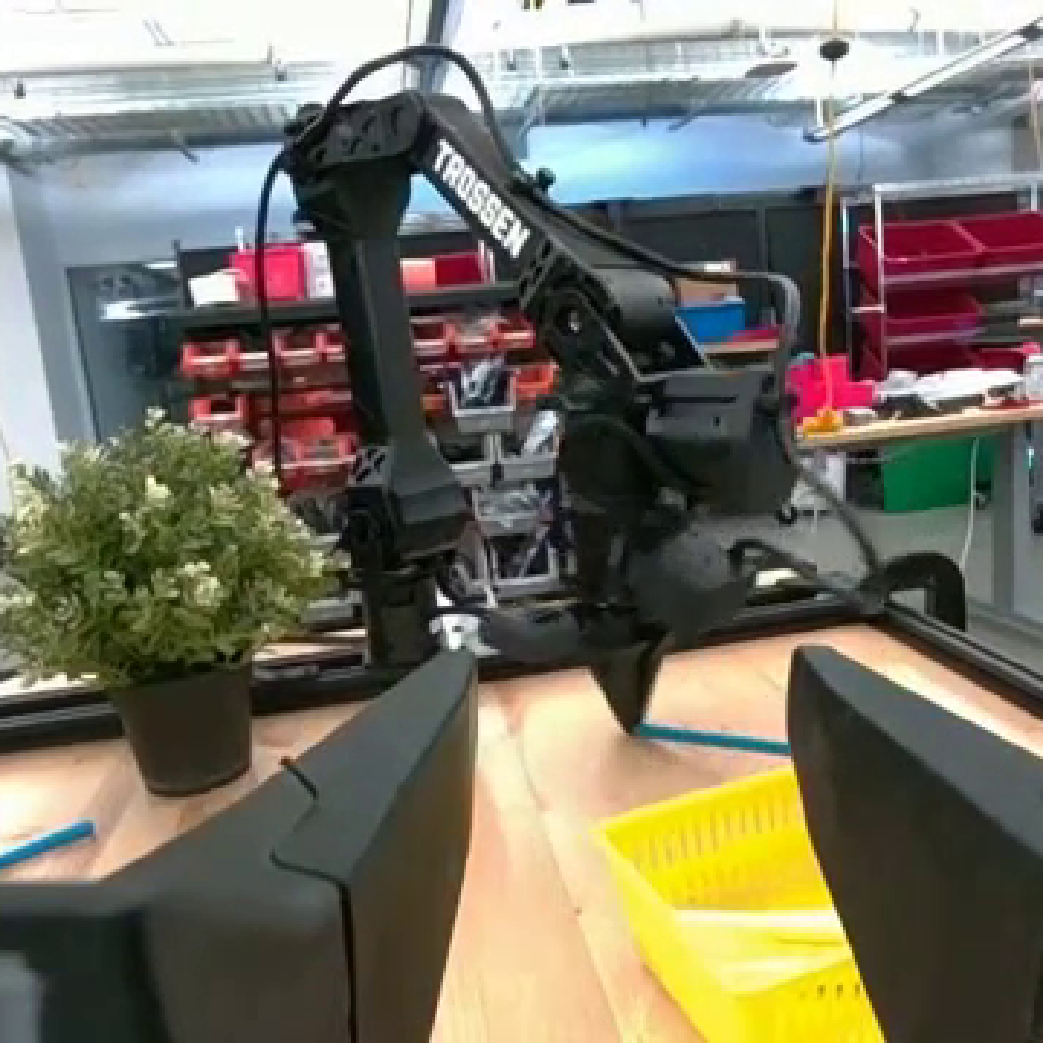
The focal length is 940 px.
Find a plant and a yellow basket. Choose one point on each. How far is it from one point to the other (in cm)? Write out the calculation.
Plant: pixel (166, 566), depth ≈ 50.6 cm
Yellow basket: pixel (714, 850), depth ≈ 38.4 cm
Gap in the image plane ≈ 29.7 cm
Depth gap = 50.6 - 38.4 = 12.2 cm
Distance = sqrt(gap in the image plane^2 + depth gap^2) = sqrt(29.7^2 + 12.2^2) = 32.1 cm
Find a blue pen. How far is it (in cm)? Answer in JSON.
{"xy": [68, 835], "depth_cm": 51.7}
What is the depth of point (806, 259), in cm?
493.5
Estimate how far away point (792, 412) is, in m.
0.51
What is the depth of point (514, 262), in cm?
53.7
